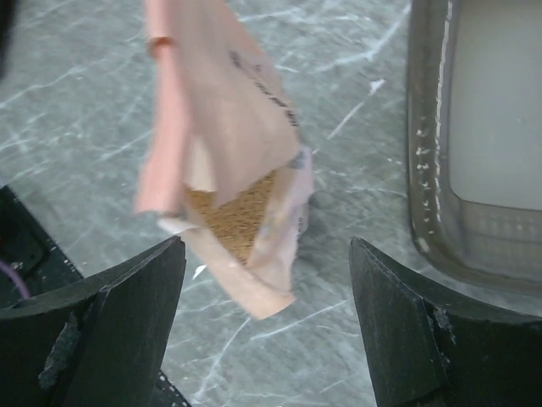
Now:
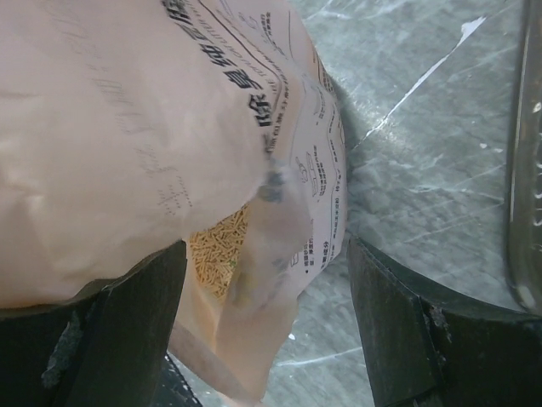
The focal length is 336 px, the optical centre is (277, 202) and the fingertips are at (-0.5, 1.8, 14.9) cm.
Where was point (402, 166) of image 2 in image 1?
[339, 174]
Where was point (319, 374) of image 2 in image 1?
[286, 340]
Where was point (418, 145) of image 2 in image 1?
[349, 159]
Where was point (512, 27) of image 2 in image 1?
[400, 87]
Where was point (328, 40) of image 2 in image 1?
[283, 86]
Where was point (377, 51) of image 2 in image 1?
[317, 96]
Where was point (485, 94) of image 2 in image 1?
[388, 127]
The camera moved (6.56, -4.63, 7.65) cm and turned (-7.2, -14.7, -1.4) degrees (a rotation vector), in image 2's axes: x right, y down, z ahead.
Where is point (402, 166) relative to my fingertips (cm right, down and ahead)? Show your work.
In image 1: (339, 174)
Lens distortion: small
With the camera's turn undone = (339, 174) rotated by (7.2, 14.7, 1.4) degrees = (438, 129)
Disparity in y = 129 − 166 = -37 px
Pixels from centre = 129 − 202 = -73 px
Depth = (focal length × move down − pixels from centre × move ahead) ÷ disparity = (336 × (-4.63) − (-73) × 7.65) ÷ (-37) = (-1555.68 − (-558.45)) ÷ (-37) = -997.23 ÷ (-37) = 27.0 cm
Right of the camera = (x − centre x) × depth ÷ focal length = (402 − 277) × 27.0 ÷ 336 = 10.0 cm
Down from the camera = (y − centre y) × depth ÷ focal length = (166 − 202) × 27.0 ÷ 336 = -2.9 cm
Offset = (right, down, depth) − fingertips = (10.0, -2.9, 27.0) − (-0.5, 1.8, 14.9) = (10.5, -4.7, 12.1) cm
Between the fingers? no
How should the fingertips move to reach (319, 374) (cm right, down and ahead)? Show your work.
In image 1: (286, 340)
Lens distortion: small
With the camera's turn undone = (286, 340) rotated by (7.2, 14.7, 1.4) degrees = (370, 298)
Disparity in y = 298 − 374 = -76 px
Pixels from centre = 298 − 202 = 96 px
Depth = (focal length × move down − pixels from centre × move ahead) ÷ disparity = (336 × (-4.63) − 96 × 7.65) ÷ (-76) = (-1555.68 − 734.4) ÷ (-76) = -2290.08 ÷ (-76) = 30.1 cm
Right of the camera = (x − centre x) × depth ÷ focal length = (319 − 277) × 30.1 ÷ 336 = 3.8 cm
Down from the camera = (y − centre y) × depth ÷ focal length = (374 − 202) × 30.1 ÷ 336 = 15.4 cm
Offset = (right, down, depth) − fingertips = (3.8, 15.4, 30.1) − (-0.5, 1.8, 14.9) = (4.3, 13.6, 15.2) cm
Between the fingers? no
